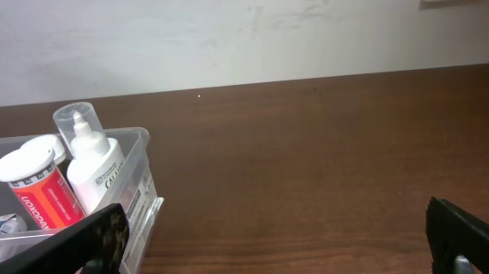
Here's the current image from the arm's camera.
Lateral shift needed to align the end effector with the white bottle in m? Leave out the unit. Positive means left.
0.146

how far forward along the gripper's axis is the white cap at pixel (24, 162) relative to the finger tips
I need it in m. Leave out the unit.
0.090

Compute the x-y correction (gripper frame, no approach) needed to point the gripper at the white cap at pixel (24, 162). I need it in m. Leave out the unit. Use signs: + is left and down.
[0.165, 0.040]

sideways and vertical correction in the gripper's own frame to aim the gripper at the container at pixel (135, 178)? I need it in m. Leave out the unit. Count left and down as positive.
[0.120, 0.091]

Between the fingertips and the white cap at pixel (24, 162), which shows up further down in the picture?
the fingertips

